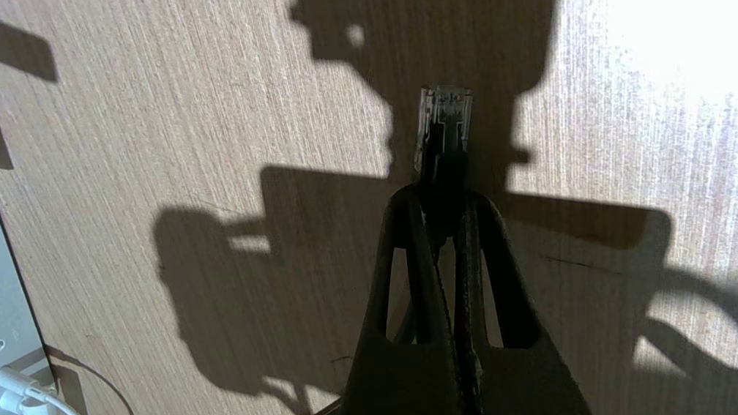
Q1. Nearer to camera: the spot at 287,1, or the spot at 205,213?
A1. The spot at 287,1, it seems.

Q2. depth of the spot at 118,25
(in centimeters)
A2. 15 cm from the camera.

Q3. Report the depth value at the spot at 529,250. (in centimeters)
A3. It's roughly 13 cm from the lens.

